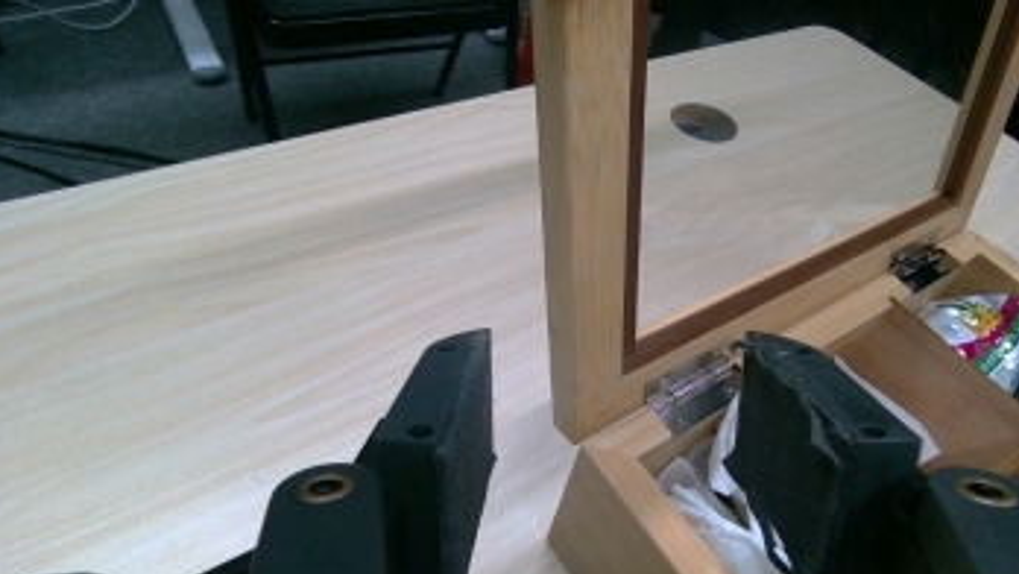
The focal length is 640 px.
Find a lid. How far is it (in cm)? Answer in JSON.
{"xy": [774, 153], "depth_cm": 20.1}
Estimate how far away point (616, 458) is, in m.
0.188
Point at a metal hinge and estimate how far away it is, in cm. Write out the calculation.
Pixel: (692, 390)
Edge pixels: (686, 363), (715, 411)
Size in the image = √((715 - 686)² + (411 - 363)²) = 56 px
True size ≈ 1.8 cm
Depth = focal length × true size / size in the image = 640 × 1.8 / 56 = 20.6 cm
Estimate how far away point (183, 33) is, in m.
1.461
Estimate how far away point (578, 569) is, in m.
0.231
